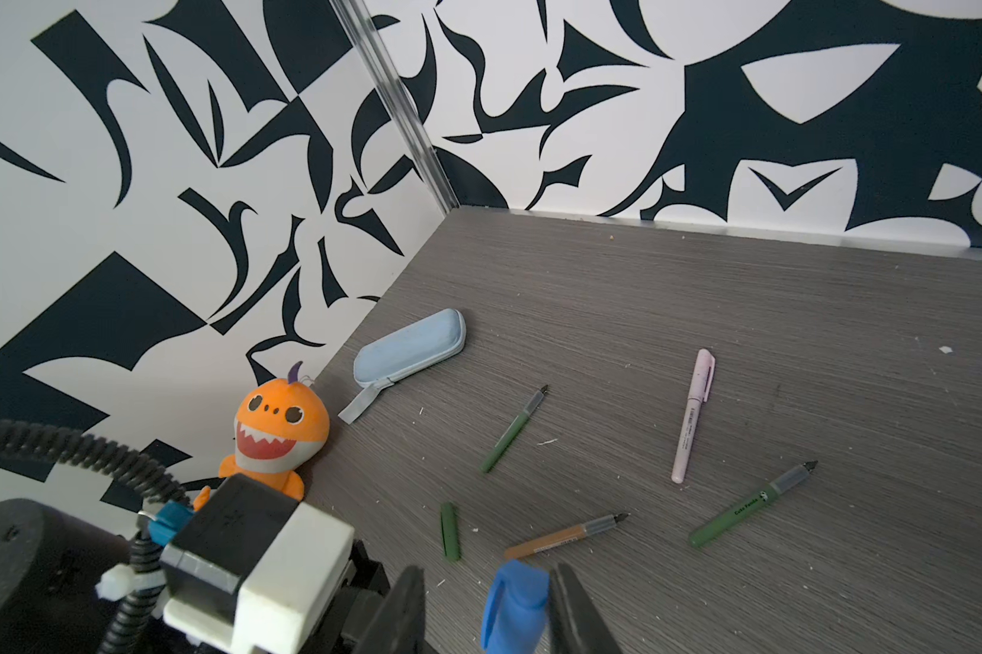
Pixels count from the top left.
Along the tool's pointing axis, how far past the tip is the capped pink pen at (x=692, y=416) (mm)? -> 262 millimeters
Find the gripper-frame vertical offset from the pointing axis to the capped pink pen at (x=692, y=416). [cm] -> down 13.5 centimeters
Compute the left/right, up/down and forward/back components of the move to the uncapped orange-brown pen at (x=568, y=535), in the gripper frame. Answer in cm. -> right 6.8 centimeters, down 22.0 centimeters and forward 20.3 centimeters
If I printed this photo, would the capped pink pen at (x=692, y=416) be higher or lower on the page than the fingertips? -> higher
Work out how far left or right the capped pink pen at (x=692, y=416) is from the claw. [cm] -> right 19.1 centimeters
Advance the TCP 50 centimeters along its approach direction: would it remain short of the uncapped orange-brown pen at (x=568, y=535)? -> no
